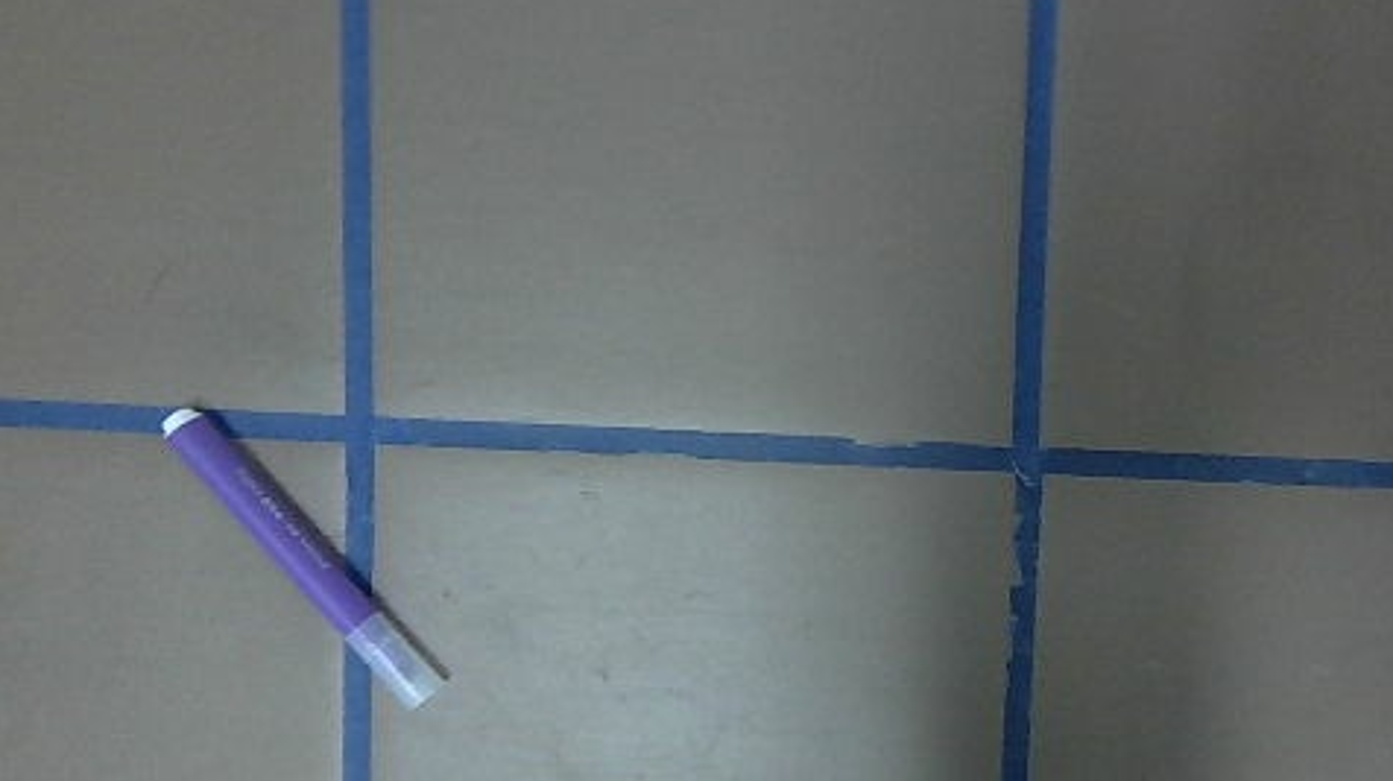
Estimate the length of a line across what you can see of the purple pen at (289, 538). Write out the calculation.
Actual size ≈ 13.3 cm
Opposite edges: (176, 412), (430, 695)
Size in pixels = √((430 - 176)² + (695 - 412)²) = 380 px
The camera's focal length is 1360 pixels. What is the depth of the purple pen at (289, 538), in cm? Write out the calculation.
Depth = focal length × actual size / size in pixels = 1360 × 13.3 / 380 = 47.6 cm
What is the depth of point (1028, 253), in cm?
48.9
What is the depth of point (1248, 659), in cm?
50.5
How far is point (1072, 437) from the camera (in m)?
0.495
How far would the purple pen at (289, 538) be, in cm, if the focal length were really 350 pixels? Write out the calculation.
Depth = focal length × actual size / size in pixels = 350 × 13.3 / 380 = 12.2 cm
